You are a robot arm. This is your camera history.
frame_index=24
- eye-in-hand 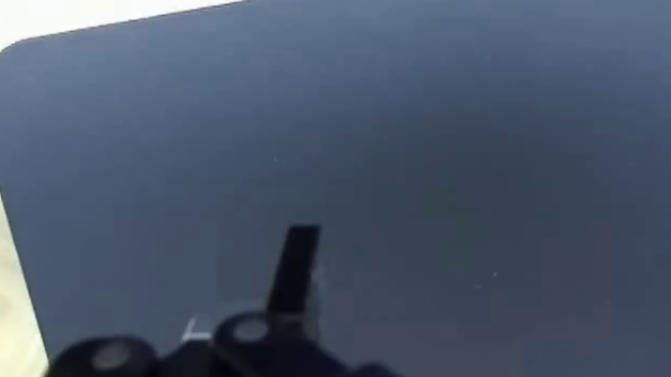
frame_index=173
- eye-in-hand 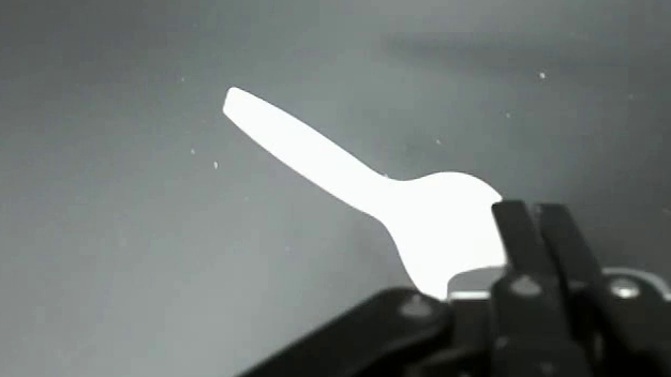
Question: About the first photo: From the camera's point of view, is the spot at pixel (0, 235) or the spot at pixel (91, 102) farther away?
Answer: the spot at pixel (0, 235)

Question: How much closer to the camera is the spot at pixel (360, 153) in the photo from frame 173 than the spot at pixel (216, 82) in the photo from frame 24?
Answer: 21.3 cm

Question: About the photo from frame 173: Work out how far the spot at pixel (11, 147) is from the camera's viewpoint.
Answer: around 42.2 cm

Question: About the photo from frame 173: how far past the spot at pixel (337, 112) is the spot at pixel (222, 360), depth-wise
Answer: around 5.5 cm

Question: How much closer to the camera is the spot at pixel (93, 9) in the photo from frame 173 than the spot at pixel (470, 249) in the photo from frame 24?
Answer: 18.9 cm

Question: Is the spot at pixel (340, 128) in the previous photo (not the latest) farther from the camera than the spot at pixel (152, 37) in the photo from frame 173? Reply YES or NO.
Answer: YES

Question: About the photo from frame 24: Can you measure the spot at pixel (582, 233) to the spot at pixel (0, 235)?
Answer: around 119.9 cm

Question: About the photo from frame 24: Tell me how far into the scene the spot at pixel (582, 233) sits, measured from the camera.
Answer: around 55.8 cm

